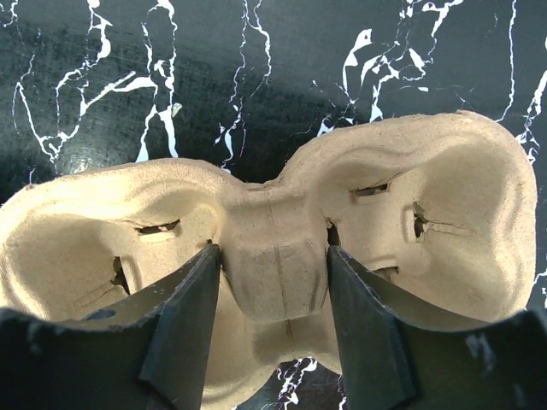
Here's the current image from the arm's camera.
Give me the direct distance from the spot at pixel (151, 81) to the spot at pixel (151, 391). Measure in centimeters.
15.6 centimeters or so.

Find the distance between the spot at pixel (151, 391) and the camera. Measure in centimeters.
6.9 centimeters, roughly.

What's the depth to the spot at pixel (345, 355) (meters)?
About 0.107 meters from the camera.

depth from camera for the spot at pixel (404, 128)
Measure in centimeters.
About 13.1 centimeters.

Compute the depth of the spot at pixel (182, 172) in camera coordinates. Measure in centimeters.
About 12.5 centimeters.

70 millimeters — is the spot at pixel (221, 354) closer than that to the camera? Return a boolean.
False

